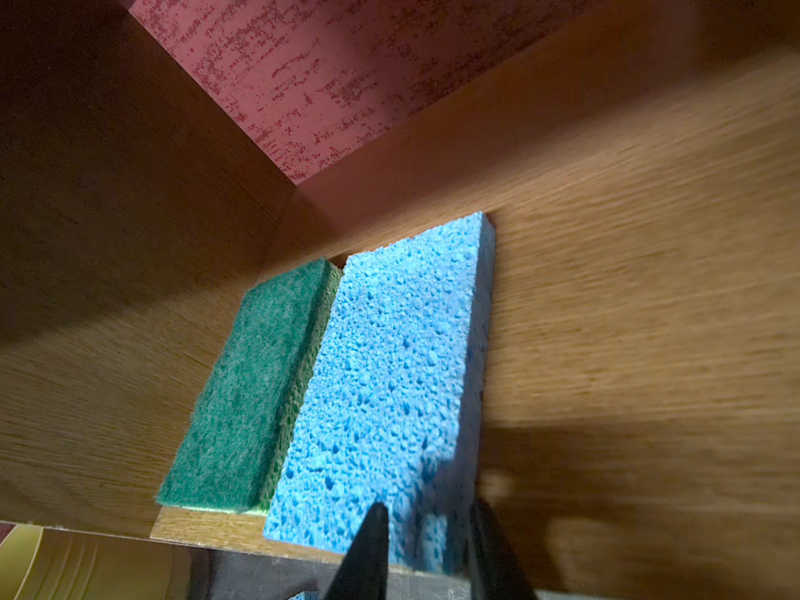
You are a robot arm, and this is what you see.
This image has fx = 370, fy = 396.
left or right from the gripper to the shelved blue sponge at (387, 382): left
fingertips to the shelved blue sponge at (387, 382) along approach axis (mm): 43
